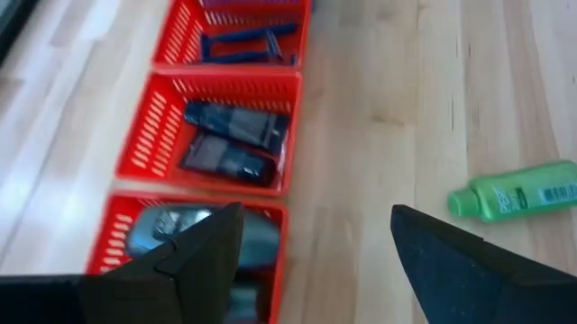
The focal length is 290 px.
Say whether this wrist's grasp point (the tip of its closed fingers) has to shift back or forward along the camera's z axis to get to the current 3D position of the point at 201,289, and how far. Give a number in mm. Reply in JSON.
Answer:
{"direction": "back", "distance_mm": 40}

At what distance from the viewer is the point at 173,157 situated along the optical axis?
314mm

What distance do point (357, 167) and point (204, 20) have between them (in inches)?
10.08

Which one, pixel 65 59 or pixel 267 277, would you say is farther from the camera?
pixel 65 59

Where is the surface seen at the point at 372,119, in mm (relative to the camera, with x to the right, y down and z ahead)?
(83, -47, 297)

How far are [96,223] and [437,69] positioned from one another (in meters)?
0.391

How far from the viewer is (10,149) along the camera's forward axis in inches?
13.70

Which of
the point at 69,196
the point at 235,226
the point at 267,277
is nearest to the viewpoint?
the point at 235,226

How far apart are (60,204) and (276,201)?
0.239 metres

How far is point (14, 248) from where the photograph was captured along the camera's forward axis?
29.9cm

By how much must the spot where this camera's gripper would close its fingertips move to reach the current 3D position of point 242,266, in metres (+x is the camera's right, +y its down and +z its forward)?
(-0.046, 0.057, 0.107)

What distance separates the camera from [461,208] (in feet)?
0.787

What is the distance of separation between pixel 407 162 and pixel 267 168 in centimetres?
13.4

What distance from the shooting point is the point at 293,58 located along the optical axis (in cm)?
32.3

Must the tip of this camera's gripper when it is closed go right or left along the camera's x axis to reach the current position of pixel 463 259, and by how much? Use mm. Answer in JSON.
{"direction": "right", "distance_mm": 31}

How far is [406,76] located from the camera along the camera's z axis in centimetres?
30.8

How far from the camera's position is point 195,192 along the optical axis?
294 millimetres

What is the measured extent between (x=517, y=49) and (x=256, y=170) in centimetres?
29.5

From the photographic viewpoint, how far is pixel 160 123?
0.979ft

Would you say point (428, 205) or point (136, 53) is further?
point (136, 53)

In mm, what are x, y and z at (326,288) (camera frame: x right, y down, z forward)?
(31, 106, 250)

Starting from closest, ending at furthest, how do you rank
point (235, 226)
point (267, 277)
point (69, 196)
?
point (235, 226) < point (267, 277) < point (69, 196)

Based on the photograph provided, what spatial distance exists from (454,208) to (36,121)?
48.2cm

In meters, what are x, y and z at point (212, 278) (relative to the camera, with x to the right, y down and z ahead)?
(-0.021, 0.030, 0.076)

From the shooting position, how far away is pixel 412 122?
28.9cm

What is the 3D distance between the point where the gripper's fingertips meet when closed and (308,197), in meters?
0.171

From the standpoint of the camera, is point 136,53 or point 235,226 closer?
point 235,226
